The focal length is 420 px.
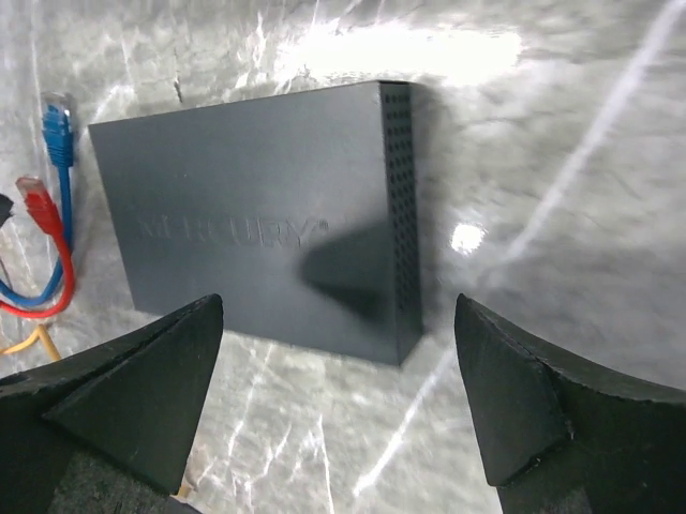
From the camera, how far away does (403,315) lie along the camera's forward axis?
154 millimetres

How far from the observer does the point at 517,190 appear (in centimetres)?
13.8

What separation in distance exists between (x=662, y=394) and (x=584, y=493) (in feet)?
0.067

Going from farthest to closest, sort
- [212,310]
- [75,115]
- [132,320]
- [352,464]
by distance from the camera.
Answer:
[132,320] > [75,115] > [352,464] > [212,310]

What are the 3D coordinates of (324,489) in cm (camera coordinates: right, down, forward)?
(-1.5, 13.4, 23.9)

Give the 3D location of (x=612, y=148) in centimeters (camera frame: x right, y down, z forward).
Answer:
(7.6, -3.1, 12.1)

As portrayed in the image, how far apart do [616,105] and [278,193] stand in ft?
0.364

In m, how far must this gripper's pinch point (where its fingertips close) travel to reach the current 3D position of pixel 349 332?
0.017

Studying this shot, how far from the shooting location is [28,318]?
36.1cm

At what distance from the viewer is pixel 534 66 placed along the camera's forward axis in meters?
0.124

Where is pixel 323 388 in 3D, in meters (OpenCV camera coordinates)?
(-0.014, 0.068, 0.213)

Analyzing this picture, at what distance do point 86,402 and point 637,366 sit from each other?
0.154m

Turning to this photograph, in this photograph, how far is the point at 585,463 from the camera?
0.214 ft

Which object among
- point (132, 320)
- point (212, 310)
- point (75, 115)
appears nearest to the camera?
point (212, 310)

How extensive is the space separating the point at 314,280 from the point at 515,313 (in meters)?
0.074

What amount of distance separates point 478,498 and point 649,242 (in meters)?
0.132

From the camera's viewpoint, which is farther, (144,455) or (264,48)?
(264,48)

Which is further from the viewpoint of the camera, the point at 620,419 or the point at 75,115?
the point at 75,115

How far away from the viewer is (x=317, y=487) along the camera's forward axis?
0.792 ft

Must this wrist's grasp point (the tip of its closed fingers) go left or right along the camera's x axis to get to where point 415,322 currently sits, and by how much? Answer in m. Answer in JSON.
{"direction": "right", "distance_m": 0.030}

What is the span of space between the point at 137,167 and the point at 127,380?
134mm

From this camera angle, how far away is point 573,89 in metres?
0.121

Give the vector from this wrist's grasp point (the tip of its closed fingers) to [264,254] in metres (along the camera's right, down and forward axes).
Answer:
(-0.030, -0.019, 0.020)

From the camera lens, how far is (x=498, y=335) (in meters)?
0.104

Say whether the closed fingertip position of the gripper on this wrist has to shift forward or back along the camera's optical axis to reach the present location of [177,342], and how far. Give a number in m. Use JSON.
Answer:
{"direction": "back", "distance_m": 0.037}

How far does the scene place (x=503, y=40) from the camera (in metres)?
0.126
